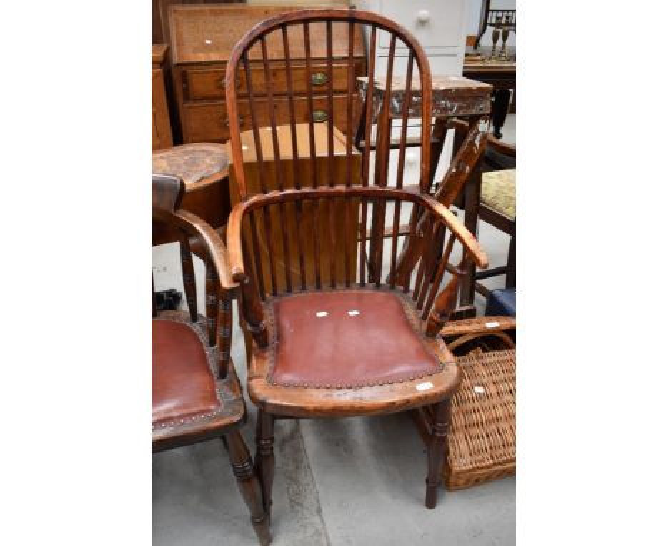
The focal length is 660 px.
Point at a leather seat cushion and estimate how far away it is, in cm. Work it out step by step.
Location: (348, 340)
Endpoints: (276, 338), (426, 343)
Span in the image = sqrt((426 - 276)**2 + (343 - 338)**2) = 150 px
Real span ~ 34.1 cm
Distance from the camera = focal length * real span / span in the image = 660 * 34.1 / 150 = 150.0 cm
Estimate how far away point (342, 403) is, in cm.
133.9
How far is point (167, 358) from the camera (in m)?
1.44
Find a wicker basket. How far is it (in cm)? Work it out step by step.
Location: (481, 403)
Endpoints: (475, 483), (486, 318)
Span in the image = sqrt((486 - 475)**2 + (483 - 318)**2) = 165 px
Real span ~ 42.2 cm
Distance from the camera = focal length * real span / span in the image = 660 * 42.2 / 165 = 168.8 cm
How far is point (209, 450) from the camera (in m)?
1.79
